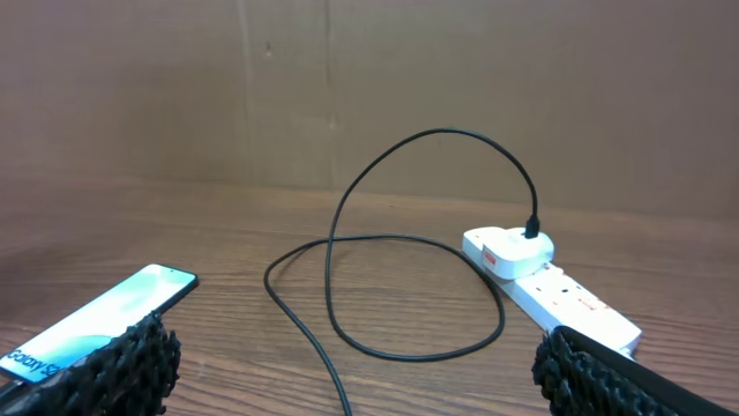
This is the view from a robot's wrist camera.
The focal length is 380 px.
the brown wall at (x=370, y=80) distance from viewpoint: 58 centimetres.
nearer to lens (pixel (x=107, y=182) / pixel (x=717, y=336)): Pixel (x=717, y=336).
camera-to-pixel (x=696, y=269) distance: 44 centimetres.
